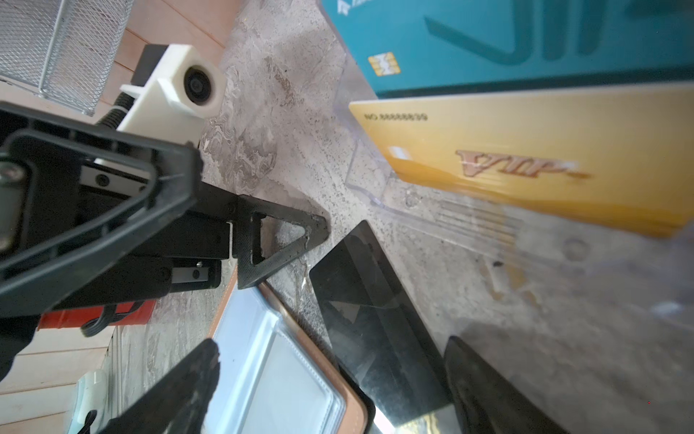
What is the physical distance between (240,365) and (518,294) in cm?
17.2

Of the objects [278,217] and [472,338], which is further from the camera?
[278,217]

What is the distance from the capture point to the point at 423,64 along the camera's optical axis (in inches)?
3.06

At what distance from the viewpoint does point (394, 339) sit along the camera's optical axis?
0.374 feet

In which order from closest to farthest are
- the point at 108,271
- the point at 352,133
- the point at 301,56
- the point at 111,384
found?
1. the point at 108,271
2. the point at 352,133
3. the point at 301,56
4. the point at 111,384

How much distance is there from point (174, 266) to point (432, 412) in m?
0.16

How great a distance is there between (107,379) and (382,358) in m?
0.62

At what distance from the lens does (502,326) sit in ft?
0.29

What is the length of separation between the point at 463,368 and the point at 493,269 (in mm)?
36

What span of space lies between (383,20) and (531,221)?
0.08 m

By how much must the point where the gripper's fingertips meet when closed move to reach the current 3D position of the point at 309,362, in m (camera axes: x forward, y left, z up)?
(0.038, 0.010, -0.025)

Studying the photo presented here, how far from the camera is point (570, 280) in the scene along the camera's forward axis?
79mm

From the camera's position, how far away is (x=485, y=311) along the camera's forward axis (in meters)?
0.09

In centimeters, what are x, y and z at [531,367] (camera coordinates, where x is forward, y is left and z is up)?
(8.1, -6.7, -4.8)

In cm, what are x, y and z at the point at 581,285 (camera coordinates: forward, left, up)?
(7.8, -8.0, -2.2)

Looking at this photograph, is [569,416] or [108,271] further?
[108,271]

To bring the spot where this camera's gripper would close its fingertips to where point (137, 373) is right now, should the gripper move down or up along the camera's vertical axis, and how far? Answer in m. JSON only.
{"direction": "down", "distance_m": 0.173}

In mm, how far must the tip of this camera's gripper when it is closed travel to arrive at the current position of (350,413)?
43

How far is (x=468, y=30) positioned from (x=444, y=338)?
100 millimetres

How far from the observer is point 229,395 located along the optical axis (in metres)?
0.17

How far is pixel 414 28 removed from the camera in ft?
0.23

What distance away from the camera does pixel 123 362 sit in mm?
431

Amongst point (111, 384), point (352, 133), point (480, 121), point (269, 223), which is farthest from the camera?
point (111, 384)

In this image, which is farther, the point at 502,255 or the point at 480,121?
the point at 502,255

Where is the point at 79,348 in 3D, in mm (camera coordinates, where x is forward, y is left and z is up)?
(510, 528, -268)

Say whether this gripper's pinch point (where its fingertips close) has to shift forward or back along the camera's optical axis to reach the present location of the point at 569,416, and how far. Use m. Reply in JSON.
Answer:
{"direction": "back", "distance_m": 0.021}

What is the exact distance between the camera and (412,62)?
79 mm
